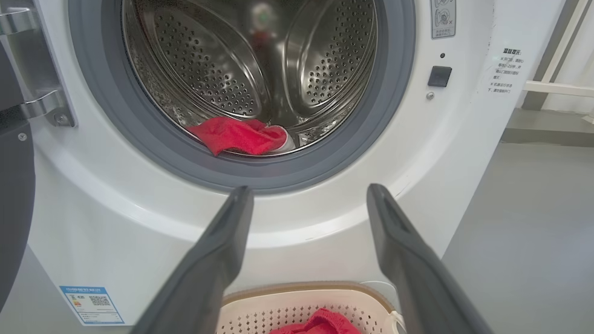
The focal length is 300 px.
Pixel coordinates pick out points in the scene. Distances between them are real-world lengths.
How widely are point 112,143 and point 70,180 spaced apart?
0.064m

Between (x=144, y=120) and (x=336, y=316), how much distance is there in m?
0.374

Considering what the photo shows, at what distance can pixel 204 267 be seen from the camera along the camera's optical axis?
7.4 cm

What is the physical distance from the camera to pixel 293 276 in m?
0.453

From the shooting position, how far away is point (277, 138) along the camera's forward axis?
445 mm

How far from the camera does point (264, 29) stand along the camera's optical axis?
603 millimetres

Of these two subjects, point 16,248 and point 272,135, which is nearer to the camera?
point 16,248

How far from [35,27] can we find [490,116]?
0.466m

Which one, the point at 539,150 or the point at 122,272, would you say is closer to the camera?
the point at 122,272

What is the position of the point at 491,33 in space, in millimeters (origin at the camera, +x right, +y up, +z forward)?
(191, 131, 274)

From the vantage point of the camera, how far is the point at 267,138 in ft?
1.403

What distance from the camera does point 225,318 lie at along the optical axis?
442 mm

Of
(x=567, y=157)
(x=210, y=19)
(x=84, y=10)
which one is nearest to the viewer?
(x=84, y=10)

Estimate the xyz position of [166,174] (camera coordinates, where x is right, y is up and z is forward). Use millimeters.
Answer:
(-158, -10, 363)

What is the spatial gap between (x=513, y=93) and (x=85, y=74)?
44.9 cm

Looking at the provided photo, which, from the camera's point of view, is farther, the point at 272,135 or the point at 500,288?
the point at 500,288

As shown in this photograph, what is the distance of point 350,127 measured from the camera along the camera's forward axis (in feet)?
1.182

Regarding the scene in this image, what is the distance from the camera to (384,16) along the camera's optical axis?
0.925 feet

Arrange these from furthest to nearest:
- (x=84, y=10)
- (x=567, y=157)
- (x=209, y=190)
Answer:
(x=567, y=157) > (x=209, y=190) > (x=84, y=10)

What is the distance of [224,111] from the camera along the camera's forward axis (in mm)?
690

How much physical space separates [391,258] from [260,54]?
61.8cm

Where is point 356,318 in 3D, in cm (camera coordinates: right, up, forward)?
(10.0, -25.5, 48.5)

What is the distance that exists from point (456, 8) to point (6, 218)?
1.519 ft
